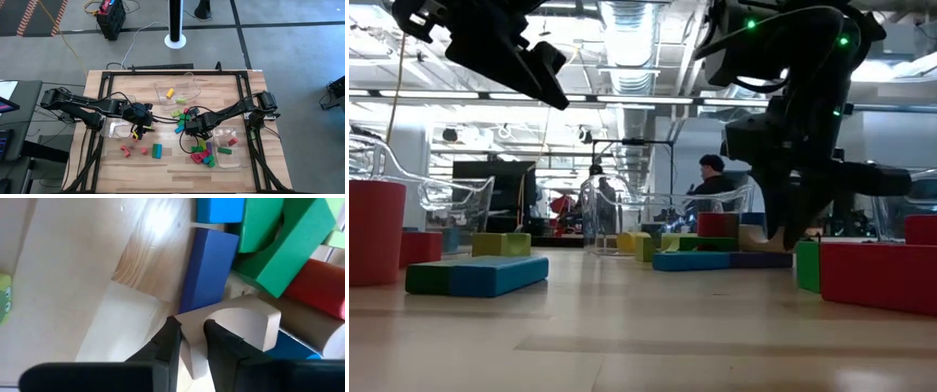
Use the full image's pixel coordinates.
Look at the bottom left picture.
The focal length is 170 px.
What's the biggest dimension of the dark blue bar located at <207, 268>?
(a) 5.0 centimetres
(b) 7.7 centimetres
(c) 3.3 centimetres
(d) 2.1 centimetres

a

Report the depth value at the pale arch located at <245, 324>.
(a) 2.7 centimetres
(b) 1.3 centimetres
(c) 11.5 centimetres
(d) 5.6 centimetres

c

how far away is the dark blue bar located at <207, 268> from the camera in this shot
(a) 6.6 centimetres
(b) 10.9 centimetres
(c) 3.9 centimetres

b

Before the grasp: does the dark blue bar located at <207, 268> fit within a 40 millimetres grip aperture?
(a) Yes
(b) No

a

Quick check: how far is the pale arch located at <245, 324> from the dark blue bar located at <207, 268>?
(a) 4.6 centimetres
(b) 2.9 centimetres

a

